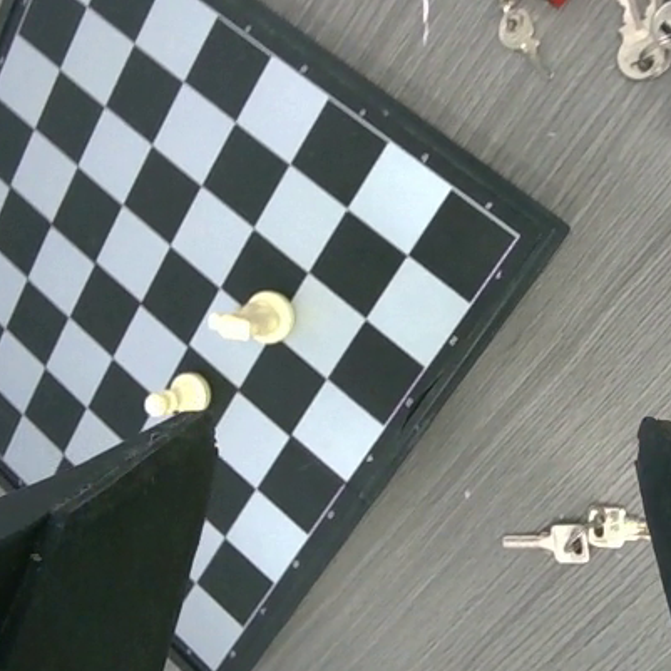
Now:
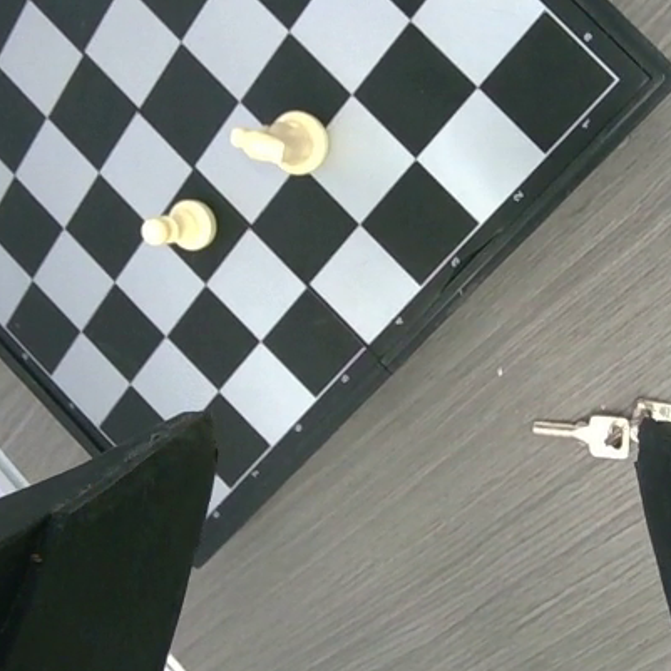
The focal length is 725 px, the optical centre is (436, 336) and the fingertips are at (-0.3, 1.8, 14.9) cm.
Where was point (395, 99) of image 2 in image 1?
[343, 273]
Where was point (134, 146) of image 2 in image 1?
[139, 333]
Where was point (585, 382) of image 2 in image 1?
[542, 495]
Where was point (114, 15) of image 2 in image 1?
[117, 231]
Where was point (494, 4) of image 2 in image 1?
[412, 188]
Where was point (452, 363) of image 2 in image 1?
[425, 491]
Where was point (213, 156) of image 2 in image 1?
[203, 334]
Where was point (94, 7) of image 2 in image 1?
[101, 226]
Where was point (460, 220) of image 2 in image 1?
[409, 365]
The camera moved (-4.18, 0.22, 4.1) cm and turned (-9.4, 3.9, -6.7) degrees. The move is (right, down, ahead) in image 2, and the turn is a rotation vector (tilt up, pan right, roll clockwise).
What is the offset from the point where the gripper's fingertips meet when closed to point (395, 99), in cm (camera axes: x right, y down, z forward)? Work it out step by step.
Match in image 1: (343, 273)
Lens distortion: small
With the camera's turn undone = (343, 273) rotated by (9.4, -3.9, 6.7) degrees = (304, 135)
Shift in x = 304 - 395 = -91 px
Pixels from centre = 304 - 436 = -132 px
Depth = (focal length * move right - pixels from centre * move ahead) / shift = (725 * (-4.18) - (-132) * 4.1) / (-91) = (-3030.5 - (-541.2)) / (-91) = -2489.3 / (-91) = 27.4 cm
Right of the camera = (x - centre x) * depth / focal length = (395 - 436) * 27.4 / 725 = -1.5 cm
Down from the camera = (y - centre y) * depth / focal length = (99 - 336) * 27.4 / 725 = -9.0 cm
From the fingertips = (right, down, depth) - fingertips = (-1.5, -9.0, 27.4) - (-0.3, 1.8, 14.9) = (-1.2, -10.8, 12.5) cm
Between the fingers? no
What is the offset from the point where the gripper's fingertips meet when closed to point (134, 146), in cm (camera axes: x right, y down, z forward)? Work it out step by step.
Match in image 1: (139, 333)
Lens distortion: small
With the camera's turn undone = (139, 333) rotated by (9.4, -3.9, 6.7) degrees = (83, 171)
Shift in x = 83 - 134 = -51 px
Pixels from centre = 83 - 436 = -353 px
Depth = (focal length * move right - pixels from centre * move ahead) / shift = (725 * (-4.18) - (-353) * 4.1) / (-51) = (-3030.5 - (-1447.3)) / (-51) = -1583.2 / (-51) = 31.0 cm
Right of the camera = (x - centre x) * depth / focal length = (134 - 436) * 31.0 / 725 = -12.9 cm
Down from the camera = (y - centre y) * depth / focal length = (146 - 336) * 31.0 / 725 = -8.1 cm
From the fingertips = (right, down, depth) - fingertips = (-12.9, -8.1, 31.0) - (-0.3, 1.8, 14.9) = (-12.6, -9.9, 16.1) cm
Between the fingers? no
